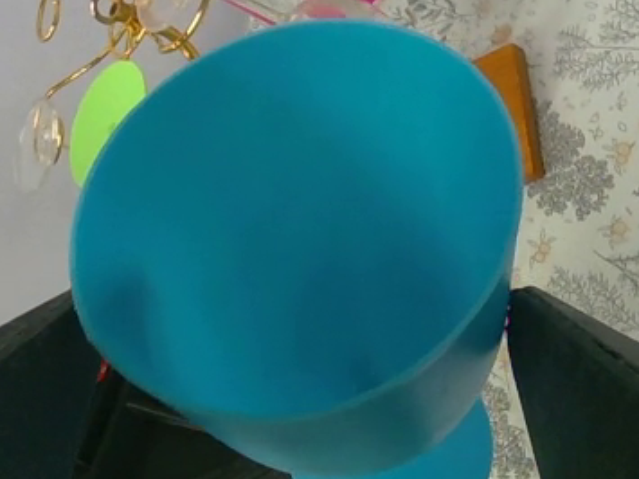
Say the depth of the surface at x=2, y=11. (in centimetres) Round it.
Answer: 80 centimetres
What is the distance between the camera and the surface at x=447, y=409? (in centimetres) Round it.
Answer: 14 centimetres
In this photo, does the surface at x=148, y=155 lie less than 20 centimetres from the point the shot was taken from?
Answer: yes
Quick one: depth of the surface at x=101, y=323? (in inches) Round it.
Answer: 5 inches
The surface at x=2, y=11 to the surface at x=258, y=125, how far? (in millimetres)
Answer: 769 millimetres
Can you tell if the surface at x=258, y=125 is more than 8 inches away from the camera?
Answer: no
